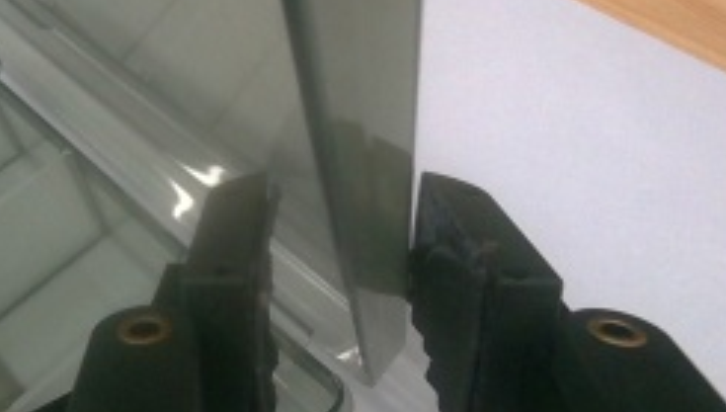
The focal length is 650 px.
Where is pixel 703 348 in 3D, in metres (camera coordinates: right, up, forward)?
(0.094, -0.040, 0.194)

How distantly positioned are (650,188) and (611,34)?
0.252 ft

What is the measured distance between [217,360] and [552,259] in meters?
0.152

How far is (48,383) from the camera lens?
16.6 centimetres

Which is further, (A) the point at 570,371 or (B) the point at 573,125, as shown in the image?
(B) the point at 573,125

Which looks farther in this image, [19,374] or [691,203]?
[691,203]

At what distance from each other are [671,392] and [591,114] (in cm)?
19.2

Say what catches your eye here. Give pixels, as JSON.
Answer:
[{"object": "hinged transparent lid", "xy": [170, 37]}]

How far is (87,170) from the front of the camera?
0.167 meters

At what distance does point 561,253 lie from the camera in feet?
0.682

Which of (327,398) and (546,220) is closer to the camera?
(327,398)

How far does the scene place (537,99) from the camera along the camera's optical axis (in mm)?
246

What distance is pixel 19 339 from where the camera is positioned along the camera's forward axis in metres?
0.173

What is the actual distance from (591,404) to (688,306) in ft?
0.505

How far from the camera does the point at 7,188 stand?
0.202 m

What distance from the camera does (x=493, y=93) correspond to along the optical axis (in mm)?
246

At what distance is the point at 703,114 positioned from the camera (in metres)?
0.247

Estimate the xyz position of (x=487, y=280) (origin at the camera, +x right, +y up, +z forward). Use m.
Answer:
(0.014, -0.009, 0.077)
